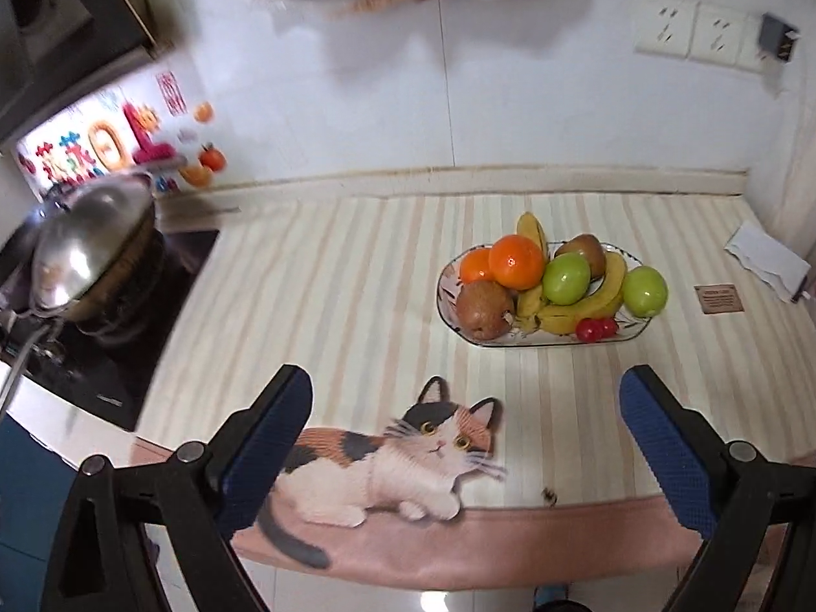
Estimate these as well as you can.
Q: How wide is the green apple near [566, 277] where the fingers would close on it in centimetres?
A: 5.6 centimeters.
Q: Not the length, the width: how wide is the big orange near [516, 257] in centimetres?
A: 6.2 centimeters.
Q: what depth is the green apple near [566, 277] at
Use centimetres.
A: 43.1 centimeters.
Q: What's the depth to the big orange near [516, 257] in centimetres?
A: 43.1 centimeters.
